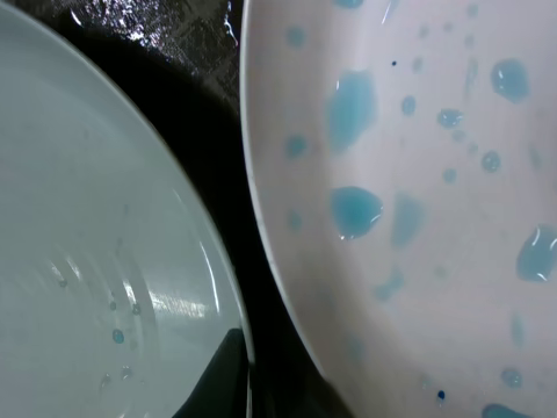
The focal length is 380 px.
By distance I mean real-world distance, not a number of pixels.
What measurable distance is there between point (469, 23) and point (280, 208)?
0.048 metres

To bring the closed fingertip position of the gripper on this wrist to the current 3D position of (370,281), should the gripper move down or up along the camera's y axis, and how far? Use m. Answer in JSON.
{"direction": "up", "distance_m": 0.019}

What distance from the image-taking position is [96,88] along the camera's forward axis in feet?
0.286

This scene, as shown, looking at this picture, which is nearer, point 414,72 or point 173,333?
point 414,72

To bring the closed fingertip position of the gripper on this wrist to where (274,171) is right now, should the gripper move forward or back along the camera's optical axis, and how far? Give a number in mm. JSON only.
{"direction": "back", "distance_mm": 19}

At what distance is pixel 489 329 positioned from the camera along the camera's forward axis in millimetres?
79

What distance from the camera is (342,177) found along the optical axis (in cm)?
7.8

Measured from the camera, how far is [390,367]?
0.080 m

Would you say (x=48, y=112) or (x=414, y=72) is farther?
(x=48, y=112)

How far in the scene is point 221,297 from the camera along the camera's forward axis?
94mm

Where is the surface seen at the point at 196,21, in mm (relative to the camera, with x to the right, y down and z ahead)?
(-19, -42, 83)

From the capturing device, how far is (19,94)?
95mm

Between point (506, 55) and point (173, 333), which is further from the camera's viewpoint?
point (173, 333)

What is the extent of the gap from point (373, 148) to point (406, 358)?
44mm

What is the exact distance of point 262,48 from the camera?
0.228ft

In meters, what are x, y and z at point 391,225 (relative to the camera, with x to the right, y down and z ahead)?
(0.023, 0.003, 0.079)

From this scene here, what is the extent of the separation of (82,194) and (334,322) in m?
0.072

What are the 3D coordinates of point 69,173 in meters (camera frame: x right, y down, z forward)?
(-0.056, -0.010, 0.097)

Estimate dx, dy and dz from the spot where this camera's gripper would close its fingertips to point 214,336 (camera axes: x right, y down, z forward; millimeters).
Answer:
(-10, -1, 3)

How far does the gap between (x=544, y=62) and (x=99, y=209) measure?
0.102 meters

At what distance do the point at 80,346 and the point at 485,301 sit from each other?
110 mm

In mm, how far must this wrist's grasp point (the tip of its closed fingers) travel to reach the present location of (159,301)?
27

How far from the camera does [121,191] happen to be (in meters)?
0.094

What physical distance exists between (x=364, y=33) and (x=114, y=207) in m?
0.072

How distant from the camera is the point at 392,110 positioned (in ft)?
0.250
